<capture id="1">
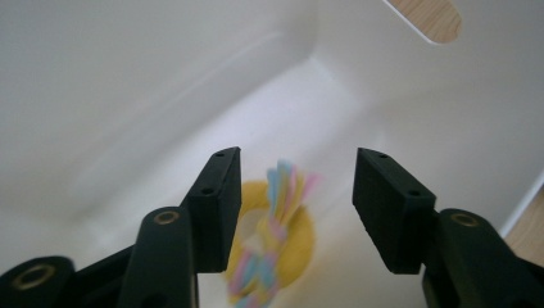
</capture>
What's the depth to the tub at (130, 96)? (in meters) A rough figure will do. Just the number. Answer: 0.19
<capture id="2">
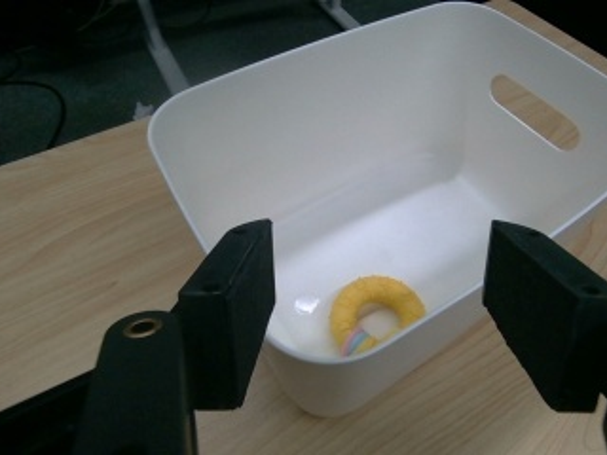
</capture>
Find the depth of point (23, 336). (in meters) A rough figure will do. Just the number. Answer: 0.32
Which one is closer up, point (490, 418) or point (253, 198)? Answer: point (490, 418)
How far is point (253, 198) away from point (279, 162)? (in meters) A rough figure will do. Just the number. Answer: 0.03
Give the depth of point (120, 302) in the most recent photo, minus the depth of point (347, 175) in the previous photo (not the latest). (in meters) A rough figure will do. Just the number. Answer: 0.10
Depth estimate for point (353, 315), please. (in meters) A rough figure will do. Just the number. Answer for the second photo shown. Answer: 0.30
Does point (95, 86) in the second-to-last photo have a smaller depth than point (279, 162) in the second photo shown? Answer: yes
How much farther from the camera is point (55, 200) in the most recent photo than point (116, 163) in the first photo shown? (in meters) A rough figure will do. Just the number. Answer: 0.18
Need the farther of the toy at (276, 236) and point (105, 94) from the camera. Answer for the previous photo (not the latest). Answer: toy at (276, 236)
